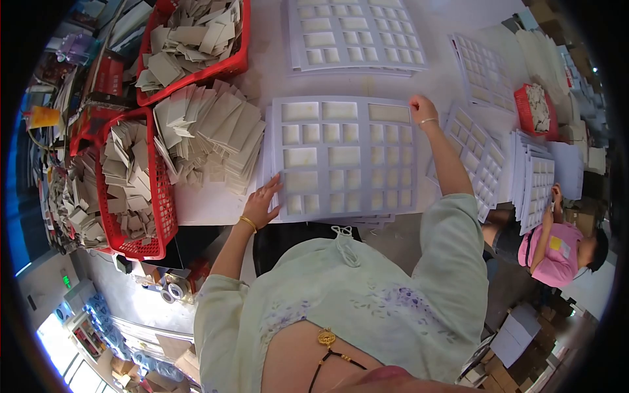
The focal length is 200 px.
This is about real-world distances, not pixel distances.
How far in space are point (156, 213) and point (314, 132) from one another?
513mm

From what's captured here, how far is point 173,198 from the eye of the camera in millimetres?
587

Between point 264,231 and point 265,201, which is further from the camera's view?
point 264,231

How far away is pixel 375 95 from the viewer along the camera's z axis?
1.918 ft

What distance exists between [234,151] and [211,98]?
0.166 metres

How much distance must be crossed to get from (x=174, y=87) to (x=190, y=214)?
0.435 meters

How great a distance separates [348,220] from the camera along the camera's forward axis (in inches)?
24.82

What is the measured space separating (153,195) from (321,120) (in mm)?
533

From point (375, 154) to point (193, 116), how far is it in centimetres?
49.8

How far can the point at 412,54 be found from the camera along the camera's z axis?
0.479 m

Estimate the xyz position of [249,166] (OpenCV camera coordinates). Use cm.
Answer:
(-19.1, -9.1, 56.4)

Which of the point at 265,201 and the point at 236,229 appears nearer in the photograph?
the point at 236,229

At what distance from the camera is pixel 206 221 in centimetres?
63.0

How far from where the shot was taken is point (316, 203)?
0.567 metres

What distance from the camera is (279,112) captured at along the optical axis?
52.3 centimetres

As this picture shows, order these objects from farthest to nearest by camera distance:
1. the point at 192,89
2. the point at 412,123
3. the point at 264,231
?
the point at 264,231
the point at 412,123
the point at 192,89

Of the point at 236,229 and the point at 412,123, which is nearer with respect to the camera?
the point at 236,229

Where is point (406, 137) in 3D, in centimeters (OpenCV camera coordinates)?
(27.7, -18.3, 55.0)

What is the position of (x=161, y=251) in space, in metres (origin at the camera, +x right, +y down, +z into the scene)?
(-0.460, 0.160, 0.460)

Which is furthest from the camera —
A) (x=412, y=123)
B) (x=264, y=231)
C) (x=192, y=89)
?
(x=264, y=231)

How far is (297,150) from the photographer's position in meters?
0.543

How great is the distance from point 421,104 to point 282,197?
0.469 meters

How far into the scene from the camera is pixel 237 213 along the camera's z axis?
632 mm
